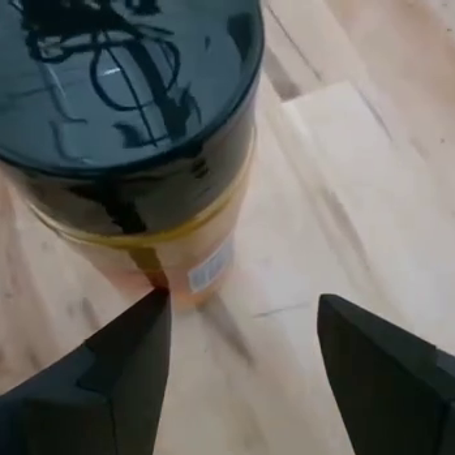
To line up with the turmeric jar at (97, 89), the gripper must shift left.
